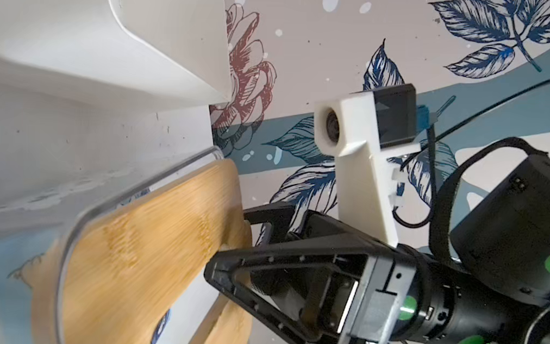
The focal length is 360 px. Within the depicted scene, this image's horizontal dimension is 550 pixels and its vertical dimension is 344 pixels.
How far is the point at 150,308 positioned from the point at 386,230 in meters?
0.155

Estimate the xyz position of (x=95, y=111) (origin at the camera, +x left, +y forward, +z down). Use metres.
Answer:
(0.143, 0.275, -0.047)

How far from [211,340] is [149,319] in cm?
7.2

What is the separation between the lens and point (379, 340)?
209 millimetres

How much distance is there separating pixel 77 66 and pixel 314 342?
0.185 m

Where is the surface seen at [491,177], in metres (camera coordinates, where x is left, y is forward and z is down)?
(-0.310, 0.668, 0.015)

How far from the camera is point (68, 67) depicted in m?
0.175

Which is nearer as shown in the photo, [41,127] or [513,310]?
[41,127]

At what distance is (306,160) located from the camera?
0.692 metres

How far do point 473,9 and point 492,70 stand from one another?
0.086 m

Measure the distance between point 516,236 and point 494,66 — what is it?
0.475 metres

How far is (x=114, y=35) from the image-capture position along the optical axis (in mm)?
144

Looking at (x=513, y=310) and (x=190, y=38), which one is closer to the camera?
(x=513, y=310)

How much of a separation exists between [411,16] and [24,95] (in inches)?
23.01

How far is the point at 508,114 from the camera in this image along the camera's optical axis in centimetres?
65.5

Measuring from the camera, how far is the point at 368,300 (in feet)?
0.654

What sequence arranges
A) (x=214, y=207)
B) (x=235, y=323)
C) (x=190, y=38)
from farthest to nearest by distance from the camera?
(x=190, y=38) > (x=235, y=323) > (x=214, y=207)

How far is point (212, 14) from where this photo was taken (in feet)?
1.104

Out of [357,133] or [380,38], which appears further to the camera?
[380,38]

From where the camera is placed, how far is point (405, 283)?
209mm

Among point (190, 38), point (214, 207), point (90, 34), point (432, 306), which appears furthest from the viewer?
point (190, 38)

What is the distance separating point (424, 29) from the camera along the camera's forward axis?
25.47 inches

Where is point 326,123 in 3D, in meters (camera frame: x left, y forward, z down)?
(-0.028, 0.251, -0.027)
